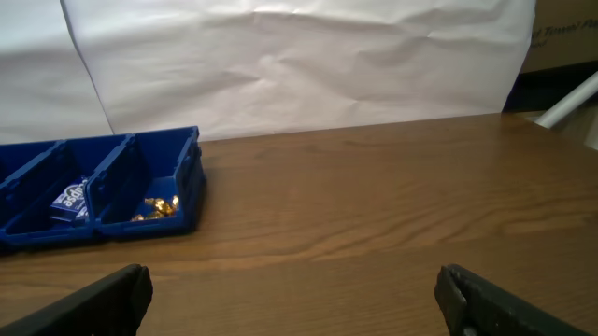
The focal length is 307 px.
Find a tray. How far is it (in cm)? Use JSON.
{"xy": [104, 182], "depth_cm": 35.2}
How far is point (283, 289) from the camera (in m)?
0.296
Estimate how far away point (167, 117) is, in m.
0.558
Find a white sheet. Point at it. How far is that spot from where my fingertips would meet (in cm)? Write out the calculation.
Where the fingertips would meet: pixel (298, 264), depth ~ 9.9 cm
White sheet: pixel (282, 65), depth ~ 53.1 cm
Forward = object depth - fingertip depth = 53.1 - 9.9 = 43.2 cm
Right of the fingertips ~ -2.7 cm
Down from the fingertips ~ -21.4 cm
Total distance = sqrt(forward**2 + right**2 + down**2) = sqrt(43.2**2 + (-2.7)**2 + (-21.4)**2) = 48.3 cm
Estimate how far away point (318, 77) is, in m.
0.549
